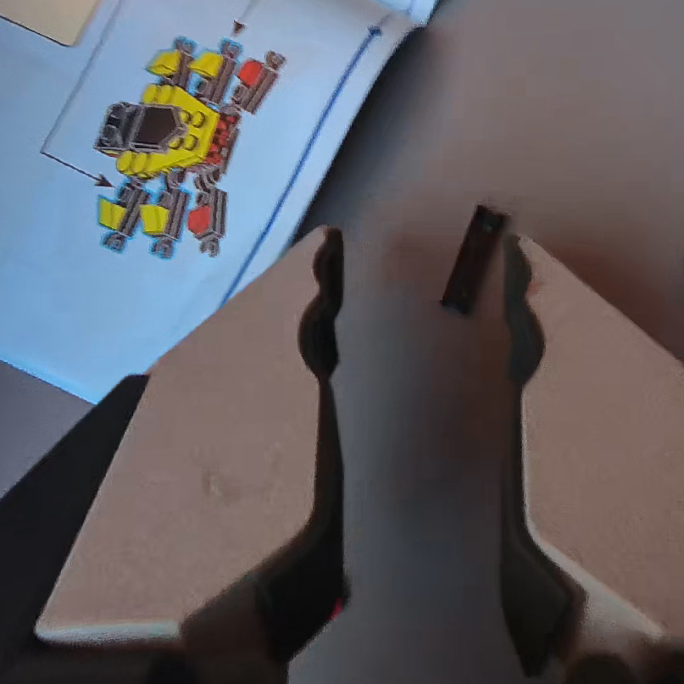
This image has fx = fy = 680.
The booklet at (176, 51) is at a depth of 162mm.
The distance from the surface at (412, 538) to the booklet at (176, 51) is 127mm.
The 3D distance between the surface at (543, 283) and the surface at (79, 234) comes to 109mm.
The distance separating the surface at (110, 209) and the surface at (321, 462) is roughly 106mm.
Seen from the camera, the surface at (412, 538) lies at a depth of 164mm.
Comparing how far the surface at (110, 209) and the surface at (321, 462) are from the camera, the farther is the surface at (110, 209).
